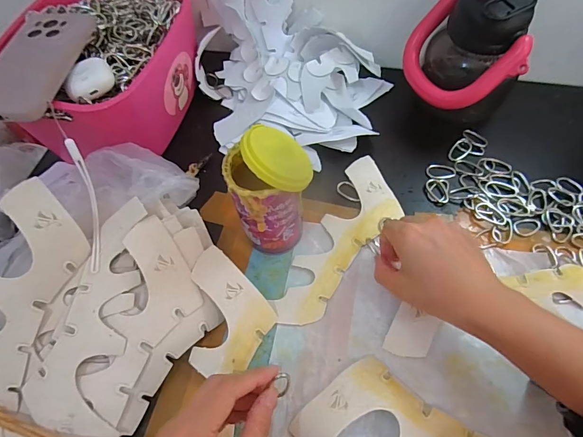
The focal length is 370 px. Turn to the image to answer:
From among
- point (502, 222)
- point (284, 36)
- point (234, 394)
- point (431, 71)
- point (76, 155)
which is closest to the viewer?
point (234, 394)

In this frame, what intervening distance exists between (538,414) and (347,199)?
0.265 meters

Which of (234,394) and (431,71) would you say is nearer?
(234,394)

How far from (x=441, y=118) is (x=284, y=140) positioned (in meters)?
0.269

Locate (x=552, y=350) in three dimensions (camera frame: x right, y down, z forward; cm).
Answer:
(17.2, 8.7, 24.3)

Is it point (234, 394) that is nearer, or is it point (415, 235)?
point (234, 394)

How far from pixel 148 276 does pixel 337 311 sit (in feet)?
0.598

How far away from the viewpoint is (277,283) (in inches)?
15.20

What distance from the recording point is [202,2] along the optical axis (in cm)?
52.4

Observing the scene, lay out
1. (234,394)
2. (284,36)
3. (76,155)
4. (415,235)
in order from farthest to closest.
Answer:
(284,36), (76,155), (415,235), (234,394)

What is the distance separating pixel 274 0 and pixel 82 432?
52.2cm

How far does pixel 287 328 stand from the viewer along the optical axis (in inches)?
14.31

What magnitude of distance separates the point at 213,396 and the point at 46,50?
37.4 cm

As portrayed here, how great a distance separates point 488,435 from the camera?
12.10 inches

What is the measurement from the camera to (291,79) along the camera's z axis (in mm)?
489

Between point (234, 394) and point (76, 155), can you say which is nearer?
point (234, 394)

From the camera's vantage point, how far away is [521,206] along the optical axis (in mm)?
409

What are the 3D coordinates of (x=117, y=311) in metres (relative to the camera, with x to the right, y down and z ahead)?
(-0.158, 0.085, 0.335)

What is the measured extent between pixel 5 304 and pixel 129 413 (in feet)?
0.462

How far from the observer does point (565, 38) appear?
46.5cm

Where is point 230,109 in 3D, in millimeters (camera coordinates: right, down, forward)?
(-84, -151, 511)

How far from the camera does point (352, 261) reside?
1.270ft

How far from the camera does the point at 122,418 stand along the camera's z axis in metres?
0.316
